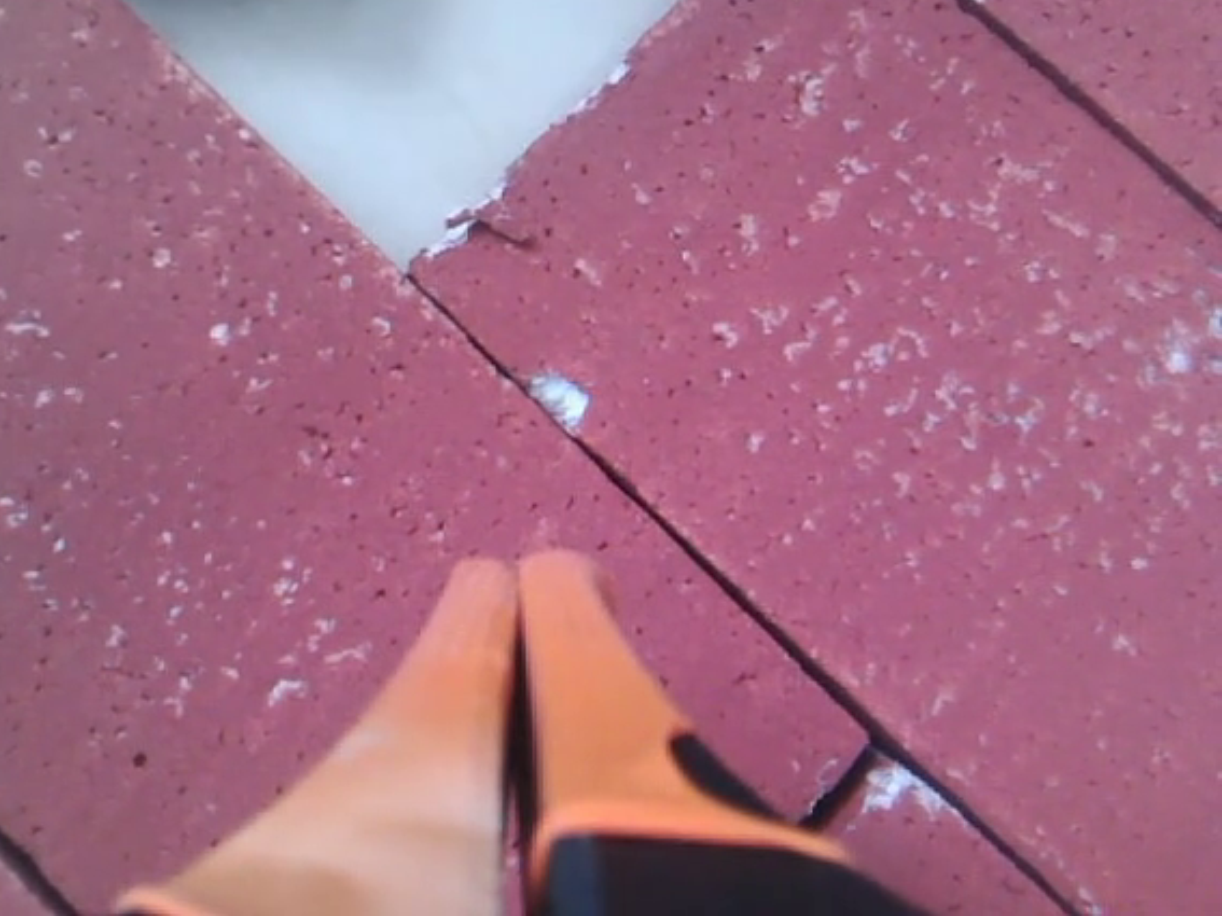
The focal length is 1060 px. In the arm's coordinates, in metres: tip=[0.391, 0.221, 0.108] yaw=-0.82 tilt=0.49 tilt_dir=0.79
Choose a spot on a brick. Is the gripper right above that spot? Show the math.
Brick: pixel (884, 322)
Where the gripper would land: (527, 580)
Gap right in the image ≈ 0.068 m
Gap up in the image ≈ 0.050 m
Image right, in the arm's axes = (cos(yaw), sin(yaw)) = (cos(-0.82), sin(-0.82)) = (0.682, -0.731)
Image up, in the arm's axes = (-sin(yaw), cos(yaw)) = (0.731, 0.682)
Move = gap right * image right + gap up * image up = 0.068 * (0.682, -0.731) + 0.050 * (0.731, 0.682) = (0.083, -0.016) m
Goal = tip + move = (0.391, 0.221) + (0.083, -0.016) = (0.474, 0.205) m
Distance to move = sqrt(0.083^2 + (-0.016)^2) = 0.085 m
Lined up (within 0.02 m)? 0.085 >= 0.02, so no
